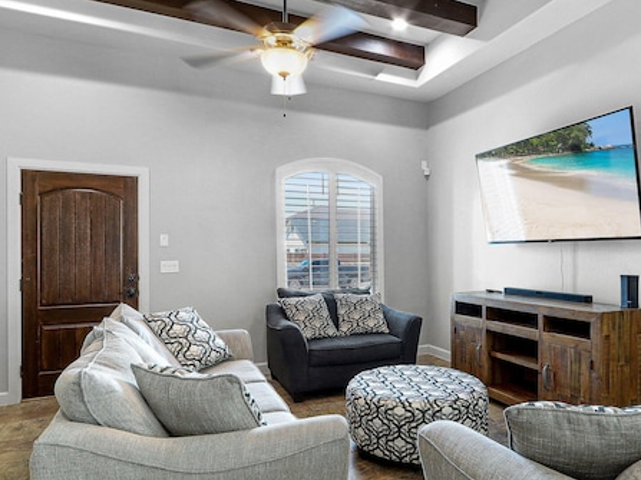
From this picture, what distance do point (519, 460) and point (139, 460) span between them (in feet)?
3.61

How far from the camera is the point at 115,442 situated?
1432 millimetres

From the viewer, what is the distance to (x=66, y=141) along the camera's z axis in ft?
14.1

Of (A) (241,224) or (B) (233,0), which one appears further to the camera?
(A) (241,224)

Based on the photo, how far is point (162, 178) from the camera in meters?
4.57

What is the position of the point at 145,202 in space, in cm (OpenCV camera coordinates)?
(-164, -35, 450)

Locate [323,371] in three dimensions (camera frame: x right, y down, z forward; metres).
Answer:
(0.03, 1.13, 3.88)

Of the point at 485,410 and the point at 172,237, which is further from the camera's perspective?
the point at 172,237

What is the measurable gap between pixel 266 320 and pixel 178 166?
174 centimetres

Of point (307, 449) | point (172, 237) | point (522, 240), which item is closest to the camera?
point (307, 449)

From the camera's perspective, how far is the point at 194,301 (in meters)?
4.65

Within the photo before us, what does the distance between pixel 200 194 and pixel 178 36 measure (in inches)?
56.4

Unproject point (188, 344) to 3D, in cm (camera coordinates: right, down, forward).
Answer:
(-89, 72, 319)

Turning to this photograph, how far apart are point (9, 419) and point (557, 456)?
409cm

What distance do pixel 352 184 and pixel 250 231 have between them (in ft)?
4.32

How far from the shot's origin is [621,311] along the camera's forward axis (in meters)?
2.79

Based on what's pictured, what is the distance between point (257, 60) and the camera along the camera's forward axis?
452 cm

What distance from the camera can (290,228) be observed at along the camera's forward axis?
16.4 feet

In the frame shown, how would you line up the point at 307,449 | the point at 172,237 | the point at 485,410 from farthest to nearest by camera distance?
the point at 172,237 → the point at 485,410 → the point at 307,449

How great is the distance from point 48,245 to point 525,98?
14.8ft

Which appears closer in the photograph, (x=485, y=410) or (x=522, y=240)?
(x=485, y=410)

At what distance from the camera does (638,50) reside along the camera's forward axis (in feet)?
10.1

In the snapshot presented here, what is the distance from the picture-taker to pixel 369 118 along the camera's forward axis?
5.37 metres
